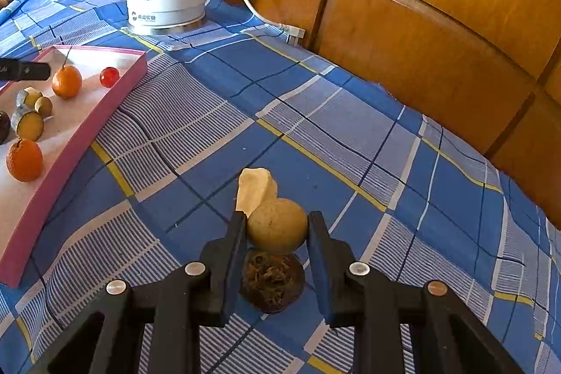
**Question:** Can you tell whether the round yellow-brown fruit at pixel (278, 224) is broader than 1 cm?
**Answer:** yes

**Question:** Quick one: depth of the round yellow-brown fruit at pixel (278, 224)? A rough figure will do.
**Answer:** 11 cm

